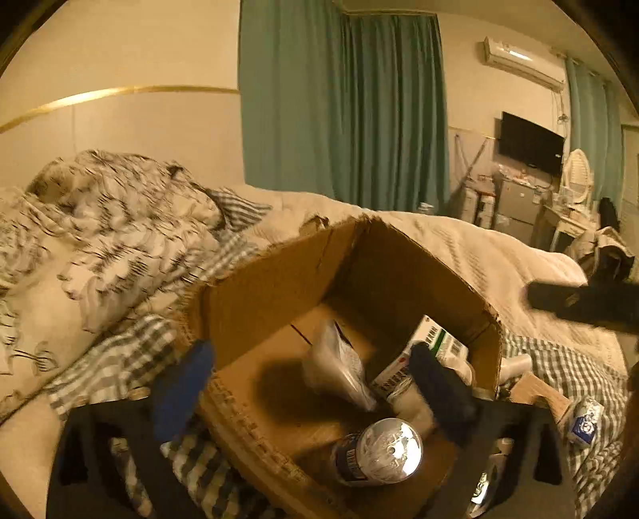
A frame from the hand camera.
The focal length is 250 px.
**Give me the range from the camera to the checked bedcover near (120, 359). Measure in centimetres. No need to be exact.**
18 cm.

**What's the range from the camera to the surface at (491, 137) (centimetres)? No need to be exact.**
154 cm.

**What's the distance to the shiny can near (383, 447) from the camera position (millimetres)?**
152 mm.

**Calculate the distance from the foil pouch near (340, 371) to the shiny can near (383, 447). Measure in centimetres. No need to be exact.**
8 cm.

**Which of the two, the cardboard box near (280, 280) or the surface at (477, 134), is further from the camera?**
The surface at (477, 134).

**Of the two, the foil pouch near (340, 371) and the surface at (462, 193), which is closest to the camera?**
The foil pouch near (340, 371).

